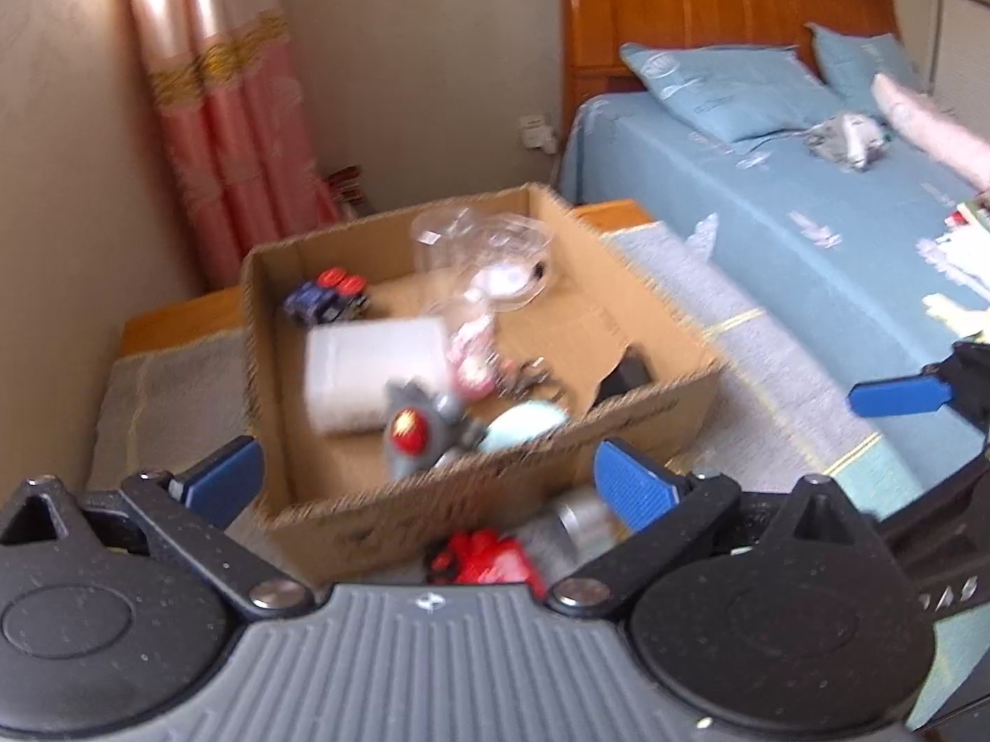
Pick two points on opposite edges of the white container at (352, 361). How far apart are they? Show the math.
Real size ≈ 8.2 cm
Edges: (305, 380), (448, 369)
Size in the image = sqrt((448 - 305)^2 + (380 - 369)^2) = 143 px
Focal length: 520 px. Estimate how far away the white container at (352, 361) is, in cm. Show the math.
Distance from the camera = focal length * real size / size in the image = 520 * 8.2 / 143 = 29.8 cm
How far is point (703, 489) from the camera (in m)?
0.09
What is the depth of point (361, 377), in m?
0.29
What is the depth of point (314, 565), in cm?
23.0
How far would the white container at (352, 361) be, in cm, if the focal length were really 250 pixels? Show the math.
Distance from the camera = focal length * real size / size in the image = 250 * 8.2 / 143 = 14.3 cm
